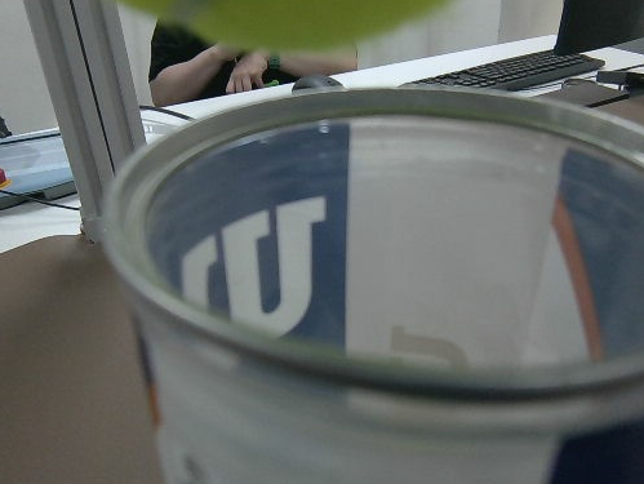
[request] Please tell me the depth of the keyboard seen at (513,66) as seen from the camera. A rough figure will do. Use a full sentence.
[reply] Looking through the camera, the keyboard seen at (513,66) is about 125 centimetres away.
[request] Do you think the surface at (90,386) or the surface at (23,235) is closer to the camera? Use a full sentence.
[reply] Comparing how far the surface at (90,386) and the surface at (23,235) are from the camera, the nearer is the surface at (90,386).
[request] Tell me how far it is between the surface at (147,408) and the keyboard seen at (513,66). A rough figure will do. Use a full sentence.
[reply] A straight line from the surface at (147,408) to the keyboard seen at (513,66) would be 113 centimetres long.
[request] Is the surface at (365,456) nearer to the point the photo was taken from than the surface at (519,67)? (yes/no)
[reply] Yes.
